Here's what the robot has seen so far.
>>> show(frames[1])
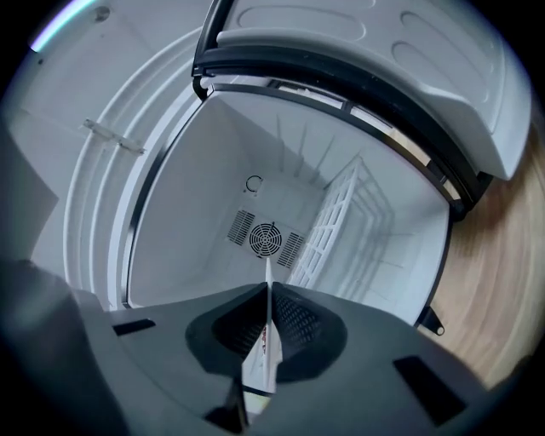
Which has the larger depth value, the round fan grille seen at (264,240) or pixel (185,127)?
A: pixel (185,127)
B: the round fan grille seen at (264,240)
B
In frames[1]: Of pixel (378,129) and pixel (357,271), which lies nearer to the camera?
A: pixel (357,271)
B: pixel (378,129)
B
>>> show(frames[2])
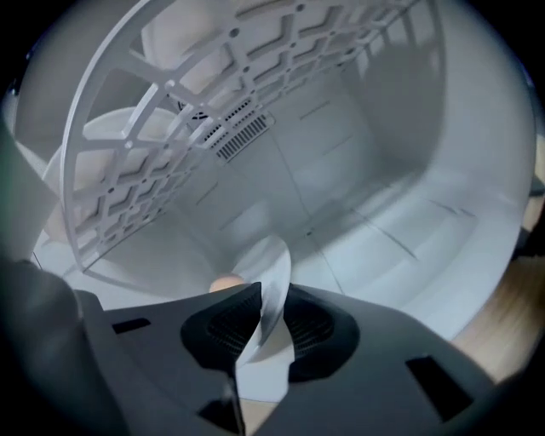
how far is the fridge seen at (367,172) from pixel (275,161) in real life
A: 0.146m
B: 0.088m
A
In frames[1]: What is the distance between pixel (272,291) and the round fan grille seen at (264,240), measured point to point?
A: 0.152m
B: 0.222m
B
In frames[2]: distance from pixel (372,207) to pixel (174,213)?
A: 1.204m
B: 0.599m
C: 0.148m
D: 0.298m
D
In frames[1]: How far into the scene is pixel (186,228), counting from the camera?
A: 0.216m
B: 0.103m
A
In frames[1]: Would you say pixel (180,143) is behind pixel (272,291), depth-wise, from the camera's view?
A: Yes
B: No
A
